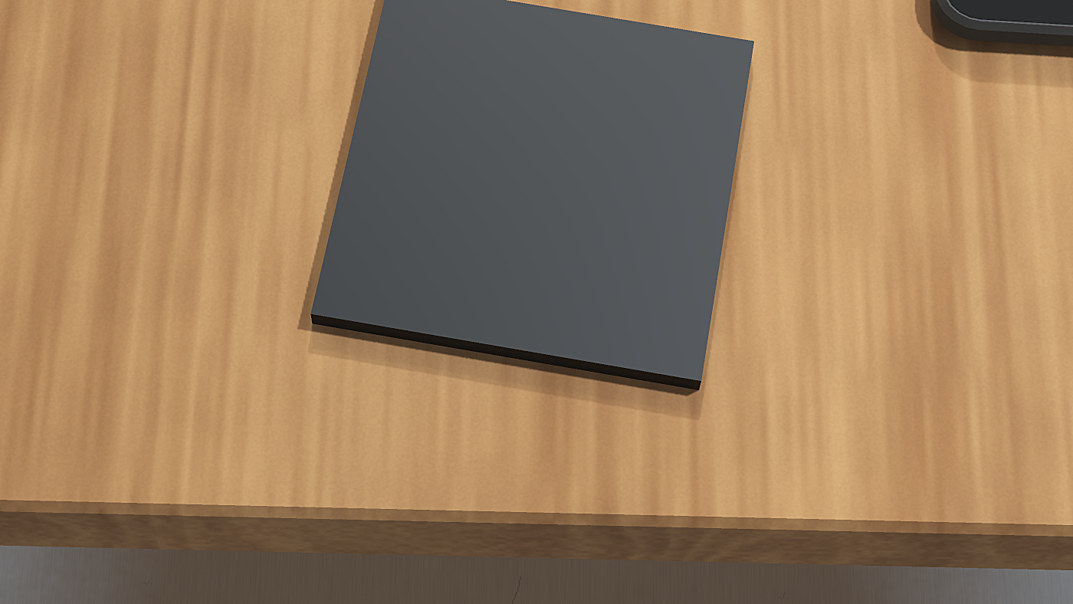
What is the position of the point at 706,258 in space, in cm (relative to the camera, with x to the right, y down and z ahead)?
(3.8, -1.0, 51.3)

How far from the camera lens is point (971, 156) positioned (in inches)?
20.95

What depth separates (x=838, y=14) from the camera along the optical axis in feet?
1.794

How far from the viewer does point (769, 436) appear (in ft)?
1.648

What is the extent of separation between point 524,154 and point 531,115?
0.034ft

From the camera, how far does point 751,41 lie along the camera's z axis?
0.537 metres

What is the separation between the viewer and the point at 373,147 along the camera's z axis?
0.522 metres

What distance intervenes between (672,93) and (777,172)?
3.1cm

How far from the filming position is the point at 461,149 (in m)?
0.523

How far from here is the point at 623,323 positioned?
0.506 m

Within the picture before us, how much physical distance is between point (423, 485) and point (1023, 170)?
160 mm

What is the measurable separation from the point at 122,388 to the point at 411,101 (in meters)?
0.094

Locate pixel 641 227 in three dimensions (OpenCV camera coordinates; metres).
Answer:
(0.024, -0.017, 0.516)

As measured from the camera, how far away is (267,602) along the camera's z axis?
1.372 meters

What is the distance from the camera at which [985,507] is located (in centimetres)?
49.7

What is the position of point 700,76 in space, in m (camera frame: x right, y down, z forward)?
(0.038, -0.053, 0.532)

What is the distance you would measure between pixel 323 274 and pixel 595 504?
8.0 cm

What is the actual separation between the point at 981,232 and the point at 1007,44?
5.1cm
